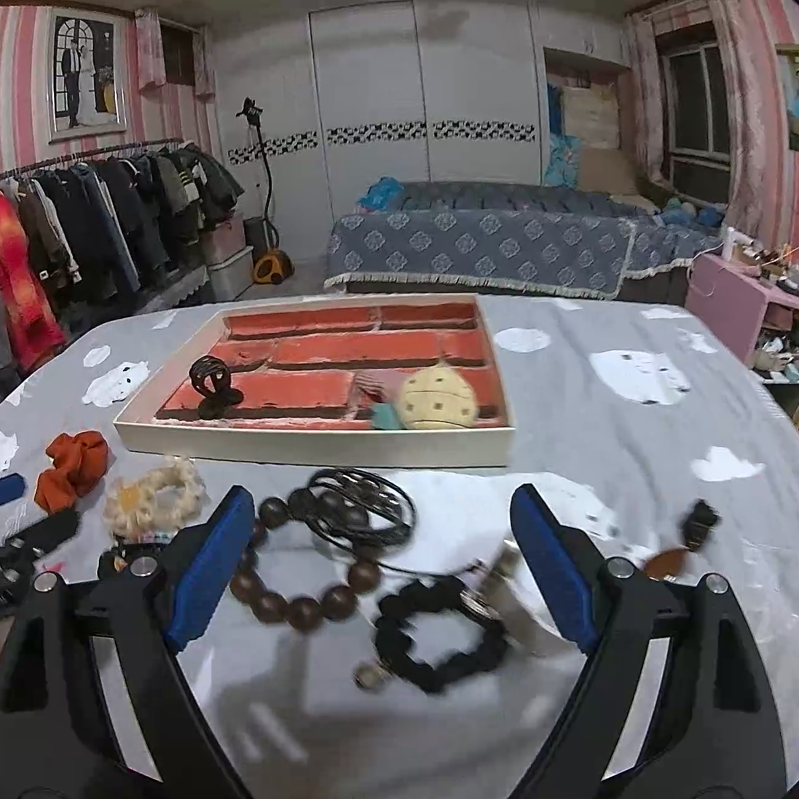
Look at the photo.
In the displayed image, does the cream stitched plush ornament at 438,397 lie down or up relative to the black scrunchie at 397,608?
up

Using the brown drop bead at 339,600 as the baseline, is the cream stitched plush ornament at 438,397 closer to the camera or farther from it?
farther

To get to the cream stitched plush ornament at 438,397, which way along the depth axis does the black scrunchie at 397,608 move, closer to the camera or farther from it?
farther

